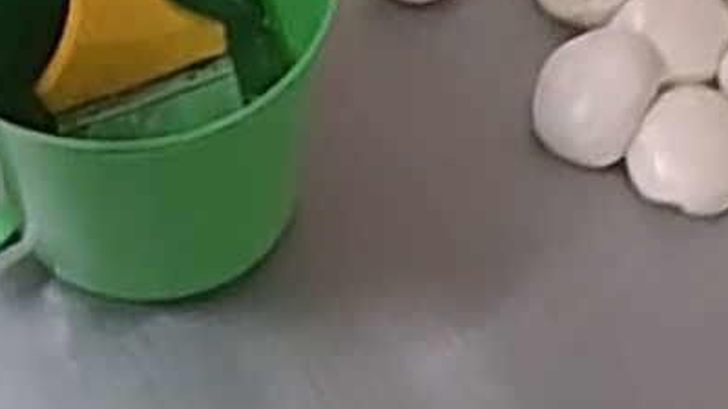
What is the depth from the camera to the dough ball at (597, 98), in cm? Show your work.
Opposite edges: (627, 28), (558, 158)
Real size parallel to the image plane ≈ 6.2 cm
Size in the image = √((627 − 558)² + (158 − 28)²) = 147 px
Focal length ≈ 1440 px
Depth = focal length × real size ÷ size in the image = 1440 × 6.2 ÷ 147 = 60.7 cm
